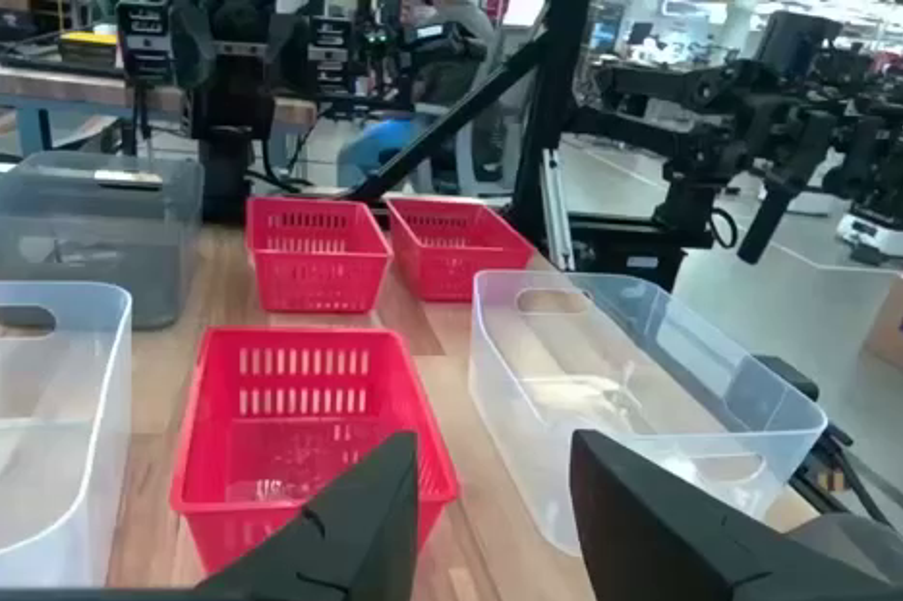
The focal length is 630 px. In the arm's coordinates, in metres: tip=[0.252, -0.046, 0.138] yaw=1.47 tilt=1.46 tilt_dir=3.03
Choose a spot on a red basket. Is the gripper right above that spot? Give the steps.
Red basket: at (306, 393)
Where the gripper would land: below the image
Offset right in the image ≈ -0.078 m
Offset up in the image ≈ 0.243 m
Image right, in the arm's axes = (cos(yaw), sin(yaw)) = (cos(1.47), sin(1.47)) = (0.101, 0.995)
Image up, in the arm's axes = (-sin(yaw), cos(yaw)) = (-0.995, 0.101)
Move = offset right × image right + offset up × image up = -0.078 × (0.101, 0.995) + 0.243 × (-0.995, 0.101) = (-0.250, -0.053) m
New position = tip + move = (0.252, -0.046) + (-0.250, -0.053) = (0.002, -0.099) m
Distance to move = √((-0.250)² + (-0.053)²) = 0.256 m
Lined up (within 0.02 m)? 0.256 ≥ 0.02, so no
